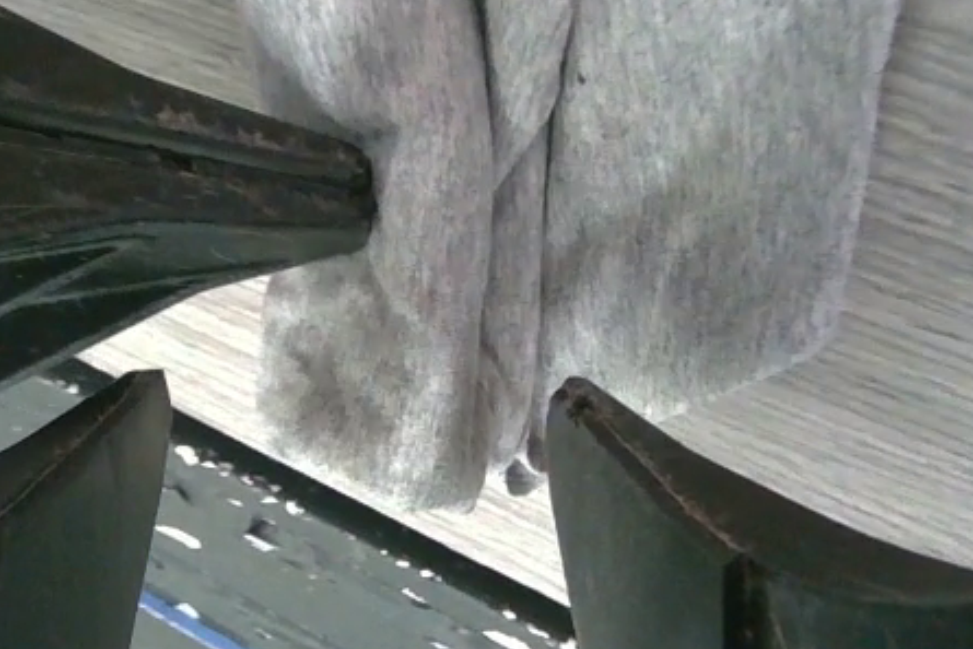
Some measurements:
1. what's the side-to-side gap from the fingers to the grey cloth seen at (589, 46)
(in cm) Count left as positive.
-3.6
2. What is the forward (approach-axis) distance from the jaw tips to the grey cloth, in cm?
3.5
